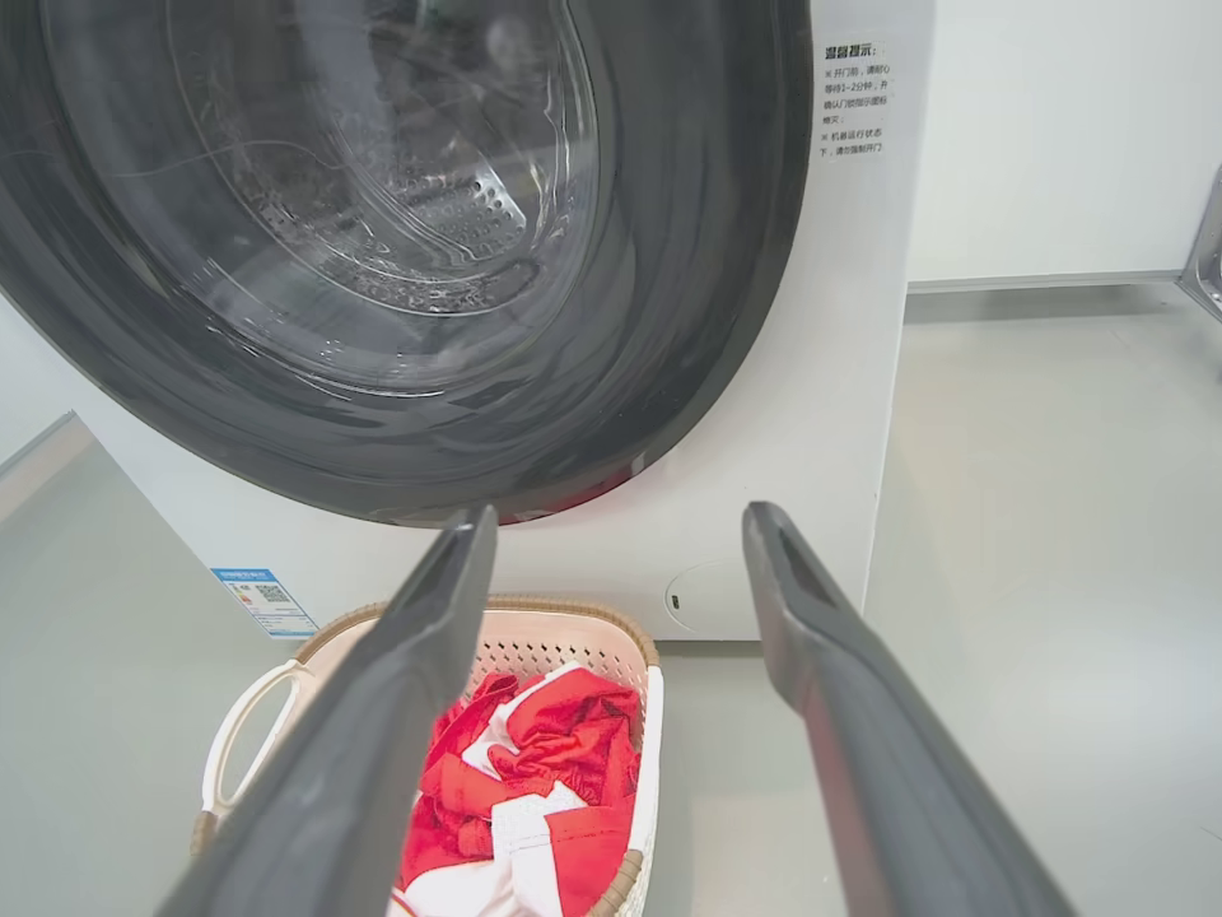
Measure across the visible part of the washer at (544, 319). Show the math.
True size ≈ 56.1 cm
Endpoints: (26, 319), (900, 319)
Size in the image = 900 − 26 = 874 px
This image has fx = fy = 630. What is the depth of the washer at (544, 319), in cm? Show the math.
Depth = focal length × true size ÷ size in the image = 630 × 56.1 ÷ 874 = 40.4 cm
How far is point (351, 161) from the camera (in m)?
0.377
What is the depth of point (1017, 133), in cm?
82.7
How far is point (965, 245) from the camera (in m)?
0.934
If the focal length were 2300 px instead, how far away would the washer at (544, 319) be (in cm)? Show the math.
Depth = focal length × true size ÷ size in the image = 2300 × 56.1 ÷ 874 = 147.6 cm
